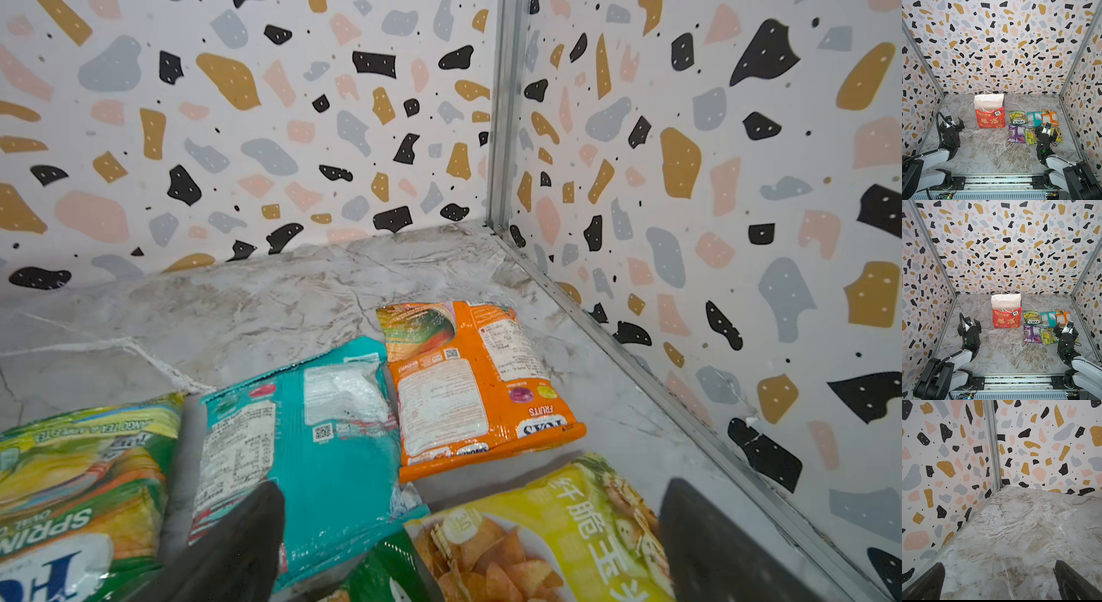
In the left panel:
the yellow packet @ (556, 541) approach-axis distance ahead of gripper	5.0 cm.
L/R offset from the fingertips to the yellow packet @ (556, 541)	3.8 cm to the right.
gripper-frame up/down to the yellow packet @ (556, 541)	9.7 cm down.
